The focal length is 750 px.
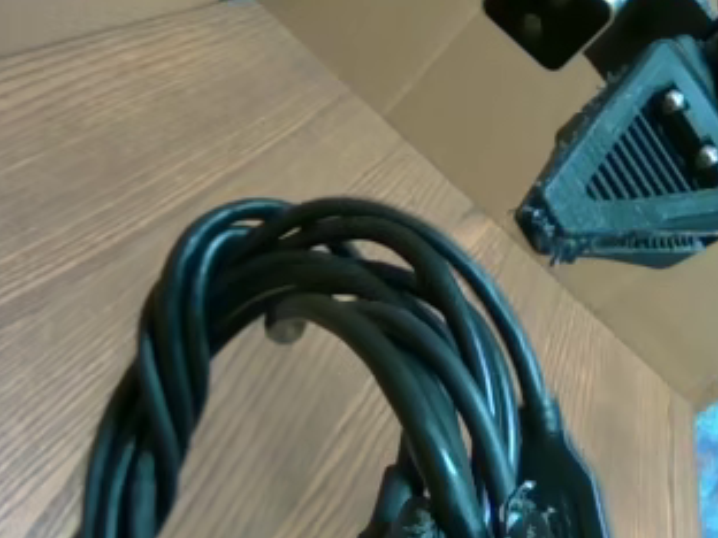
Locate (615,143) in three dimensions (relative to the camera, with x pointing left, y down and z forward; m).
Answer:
(-0.078, -0.038, 0.219)

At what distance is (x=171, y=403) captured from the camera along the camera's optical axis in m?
0.13

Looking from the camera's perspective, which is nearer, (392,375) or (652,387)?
(392,375)

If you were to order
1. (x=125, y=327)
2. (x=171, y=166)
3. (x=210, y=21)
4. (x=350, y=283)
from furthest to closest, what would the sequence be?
1. (x=210, y=21)
2. (x=171, y=166)
3. (x=125, y=327)
4. (x=350, y=283)

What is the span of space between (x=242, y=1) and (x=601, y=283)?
0.57 metres

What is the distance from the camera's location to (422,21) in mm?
894

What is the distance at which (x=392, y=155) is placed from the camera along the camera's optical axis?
3.004ft

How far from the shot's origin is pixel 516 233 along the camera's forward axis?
0.97 meters

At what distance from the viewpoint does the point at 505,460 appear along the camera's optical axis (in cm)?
9.6

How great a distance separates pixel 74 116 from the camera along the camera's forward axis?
629 millimetres

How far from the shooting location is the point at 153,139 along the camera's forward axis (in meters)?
0.67

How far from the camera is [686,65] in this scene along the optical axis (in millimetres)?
230

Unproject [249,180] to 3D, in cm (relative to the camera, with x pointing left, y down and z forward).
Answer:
(9.6, -8.1, 71.2)

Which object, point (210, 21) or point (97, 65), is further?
point (210, 21)

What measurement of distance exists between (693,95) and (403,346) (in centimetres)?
17.2

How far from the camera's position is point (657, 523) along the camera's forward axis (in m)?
0.75

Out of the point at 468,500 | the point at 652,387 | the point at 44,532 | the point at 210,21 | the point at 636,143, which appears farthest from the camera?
the point at 652,387

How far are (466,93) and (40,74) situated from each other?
47.3 cm

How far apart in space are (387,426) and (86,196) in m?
0.28

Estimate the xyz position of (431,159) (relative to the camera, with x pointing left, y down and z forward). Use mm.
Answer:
(-96, -141, 968)

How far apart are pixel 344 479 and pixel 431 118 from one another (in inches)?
20.90

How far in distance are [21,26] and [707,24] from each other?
53.0 centimetres
